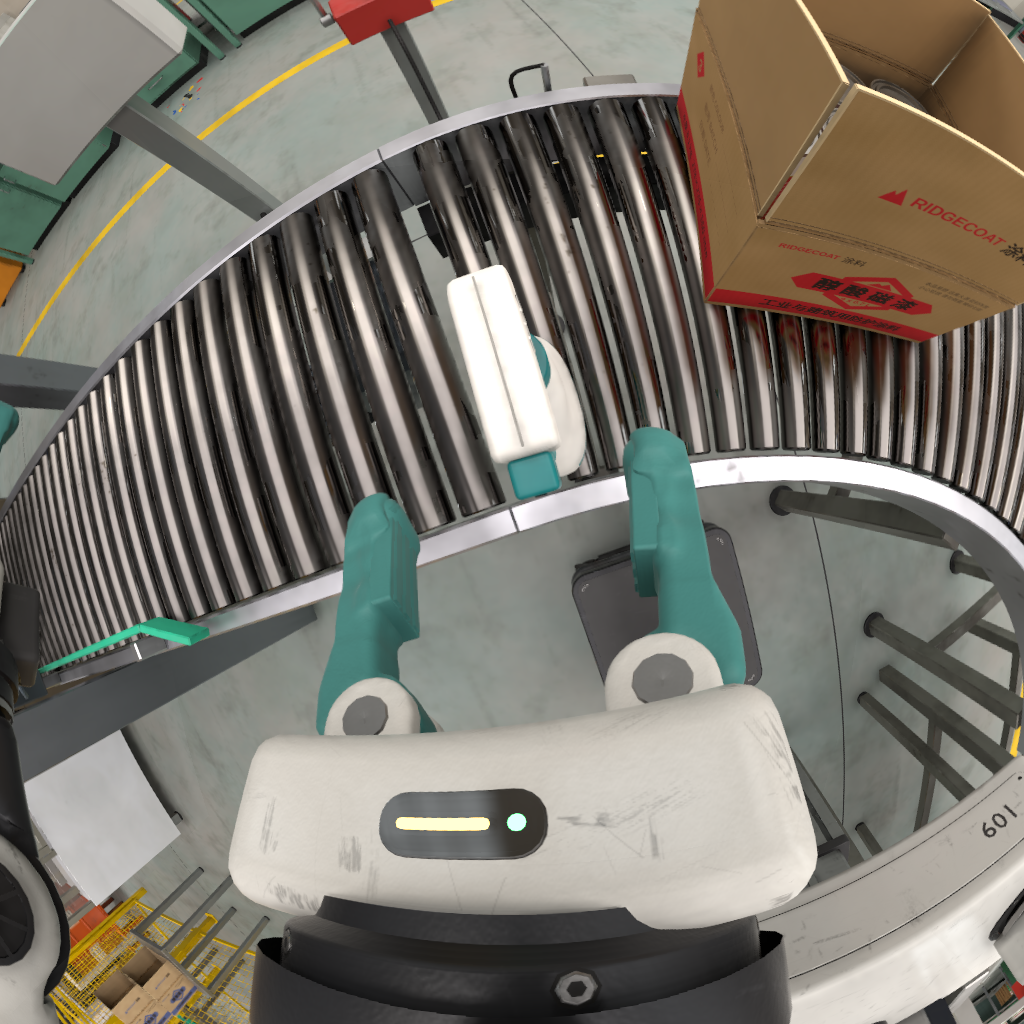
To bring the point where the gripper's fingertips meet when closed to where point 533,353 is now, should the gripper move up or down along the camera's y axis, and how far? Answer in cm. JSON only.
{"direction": "up", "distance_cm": 5.1}

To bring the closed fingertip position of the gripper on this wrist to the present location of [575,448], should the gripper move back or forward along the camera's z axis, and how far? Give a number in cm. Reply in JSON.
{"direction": "forward", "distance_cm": 16.9}

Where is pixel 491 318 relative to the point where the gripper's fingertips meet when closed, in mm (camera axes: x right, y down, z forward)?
(-8, -63, 25)

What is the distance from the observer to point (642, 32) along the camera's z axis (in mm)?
1027

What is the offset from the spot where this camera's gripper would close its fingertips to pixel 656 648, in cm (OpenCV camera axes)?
(2.2, 2.6, -5.7)

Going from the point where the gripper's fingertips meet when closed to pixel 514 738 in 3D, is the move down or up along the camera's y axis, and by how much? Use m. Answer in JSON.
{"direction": "down", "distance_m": 0.031}

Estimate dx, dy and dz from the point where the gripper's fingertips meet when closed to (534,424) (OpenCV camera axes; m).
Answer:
(0.007, -0.024, 0.024)

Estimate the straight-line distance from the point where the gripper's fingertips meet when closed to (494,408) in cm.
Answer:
4.0

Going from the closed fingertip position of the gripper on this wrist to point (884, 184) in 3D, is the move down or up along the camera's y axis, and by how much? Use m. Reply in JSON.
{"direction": "up", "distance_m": 0.175}

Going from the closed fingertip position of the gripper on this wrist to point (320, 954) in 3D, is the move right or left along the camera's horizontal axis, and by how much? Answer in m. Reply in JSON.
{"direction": "left", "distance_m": 0.019}

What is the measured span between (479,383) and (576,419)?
14.9 centimetres

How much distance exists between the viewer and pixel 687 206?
368 millimetres

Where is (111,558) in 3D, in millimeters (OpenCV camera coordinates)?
(-685, 80, 549)

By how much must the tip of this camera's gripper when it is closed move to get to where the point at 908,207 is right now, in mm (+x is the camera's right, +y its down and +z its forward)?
(233, -175, 22)

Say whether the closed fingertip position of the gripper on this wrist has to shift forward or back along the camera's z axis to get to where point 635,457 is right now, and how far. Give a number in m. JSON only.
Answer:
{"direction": "back", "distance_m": 0.020}

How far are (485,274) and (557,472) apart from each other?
0.078 m

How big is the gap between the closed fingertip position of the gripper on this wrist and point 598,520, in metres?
1.155

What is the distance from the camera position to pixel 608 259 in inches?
15.30

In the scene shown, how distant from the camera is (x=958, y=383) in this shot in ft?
1.077
